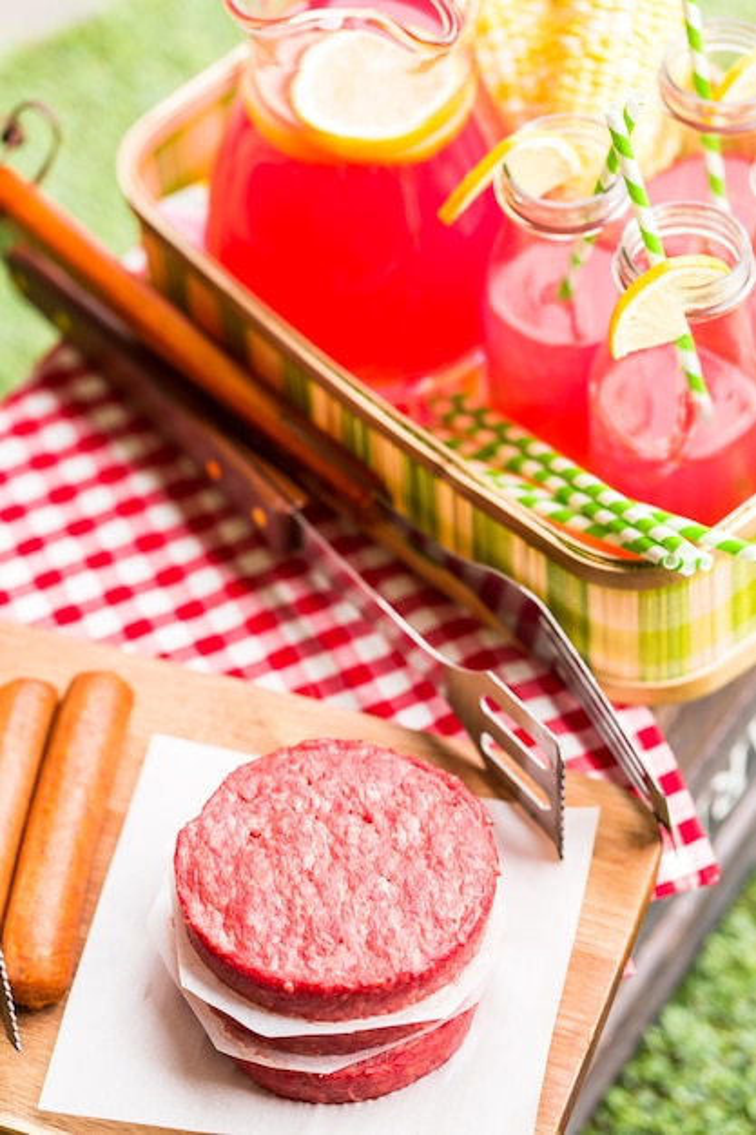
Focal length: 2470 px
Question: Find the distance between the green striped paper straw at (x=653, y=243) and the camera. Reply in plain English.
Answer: The depth is 92.1 centimeters.

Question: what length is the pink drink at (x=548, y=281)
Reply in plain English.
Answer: Around 13.0 centimeters, longest side.

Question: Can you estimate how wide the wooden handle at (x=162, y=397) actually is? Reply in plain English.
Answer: Around 2.3 centimeters, I'd say.

